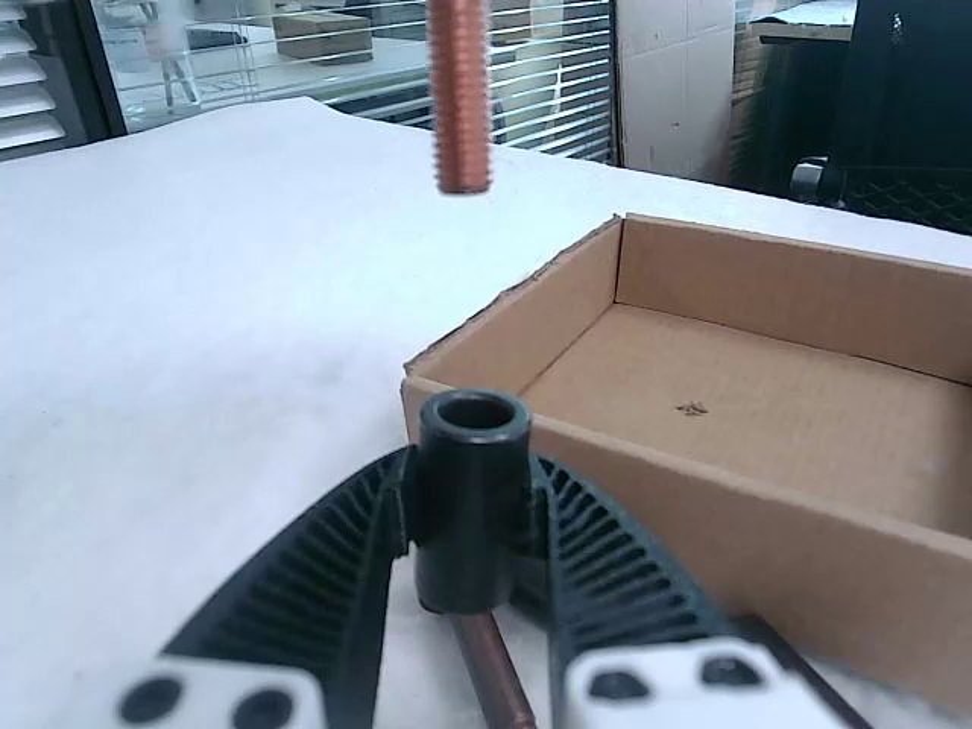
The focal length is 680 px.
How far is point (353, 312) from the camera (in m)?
0.29
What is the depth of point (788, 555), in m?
0.15
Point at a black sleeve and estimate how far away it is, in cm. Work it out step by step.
Pixel: (473, 492)
Edges: (467, 389), (467, 614)
Size in the image = 614 − 389 = 225 px
Physical size ≈ 4.2 cm
Depth = focal length × physical size / size in the image = 680 × 4.2 / 225 = 12.7 cm
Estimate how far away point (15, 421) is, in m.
0.23
